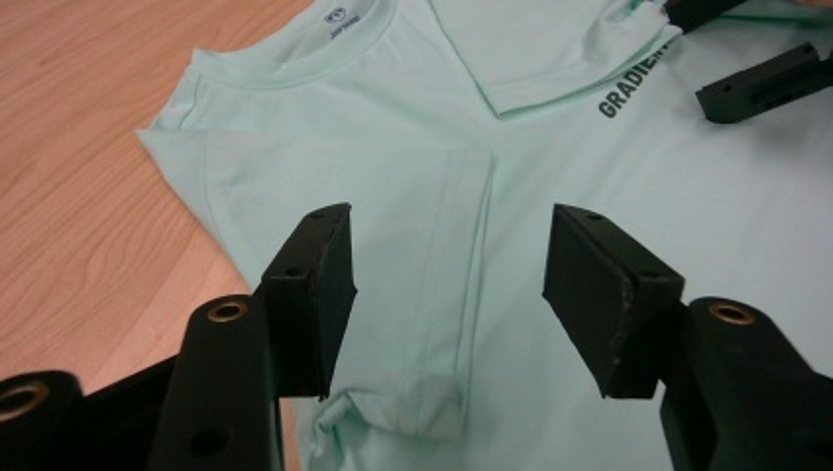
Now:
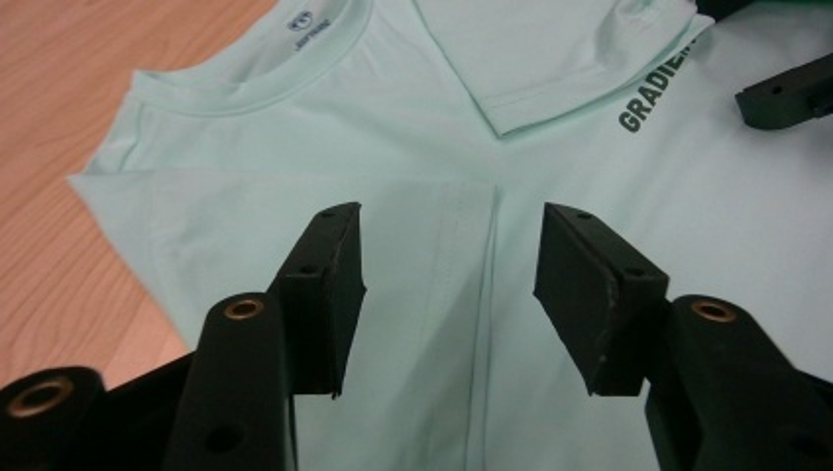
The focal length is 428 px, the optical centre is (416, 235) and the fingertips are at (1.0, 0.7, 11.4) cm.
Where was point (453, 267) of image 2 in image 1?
[453, 214]
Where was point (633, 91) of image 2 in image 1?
[612, 85]
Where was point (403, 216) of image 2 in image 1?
[413, 175]
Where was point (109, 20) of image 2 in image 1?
[170, 9]
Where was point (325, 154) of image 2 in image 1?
[349, 124]
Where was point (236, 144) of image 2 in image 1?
[277, 112]
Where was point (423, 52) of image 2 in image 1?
[437, 45]
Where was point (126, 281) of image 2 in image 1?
[182, 215]
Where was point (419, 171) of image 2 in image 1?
[428, 140]
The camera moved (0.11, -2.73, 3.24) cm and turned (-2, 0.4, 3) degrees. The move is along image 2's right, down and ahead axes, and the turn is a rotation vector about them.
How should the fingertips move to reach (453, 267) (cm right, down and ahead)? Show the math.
In image 1: (453, 214)
Lens distortion: small
Corrected for the turn = (453, 214) rotated by (2, -0.4, -3) degrees = (449, 197)
Disparity in y = 197 - 267 = -70 px
Pixels from centre = 197 - 235 = -38 px
Depth = (focal length * move down - pixels from centre * move ahead) / disparity = (428 * (-2.73) - (-38) * 3.24) / (-70) = (-1168.44 - (-123.12)) / (-70) = -1045.32 / (-70) = 14.9 cm
Right of the camera = (x - centre x) * depth / focal length = (453 - 416) * 14.9 / 428 = 1.3 cm
Down from the camera = (y - centre y) * depth / focal length = (267 - 235) * 14.9 / 428 = 1.1 cm
From the fingertips = (right, down, depth) - fingertips = (1.3, 1.1, 14.9) - (1.0, 0.7, 11.4) = (0.3, 0.4, 3.5) cm
Between the fingers? no
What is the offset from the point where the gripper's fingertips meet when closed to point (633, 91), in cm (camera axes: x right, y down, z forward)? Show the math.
In image 1: (612, 85)
Lens distortion: small
Corrected for the turn = (612, 85) rotated by (2, -0.4, -3) degrees = (602, 58)
Disparity in y = 58 - 91 = -33 px
Pixels from centre = 58 - 235 = -177 px
Depth = (focal length * move down - pixels from centre * move ahead) / disparity = (428 * (-2.73) - (-177) * 3.24) / (-33) = (-1168.44 - (-573.48)) / (-33) = -594.96 / (-33) = 18.0 cm
Right of the camera ≈ 9.2 cm
Down from the camera ≈ -6.2 cm
From the fingertips = (right, down, depth) - fingertips = (9.2, -6.2, 18.0) - (1.0, 0.7, 11.4) = (8.2, -6.9, 6.6) cm
Between the fingers? no
